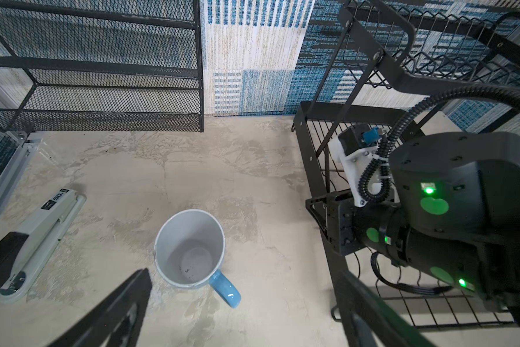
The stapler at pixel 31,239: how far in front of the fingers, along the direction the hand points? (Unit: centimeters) 13.7 cm
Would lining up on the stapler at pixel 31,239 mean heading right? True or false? false
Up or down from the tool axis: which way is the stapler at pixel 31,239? down
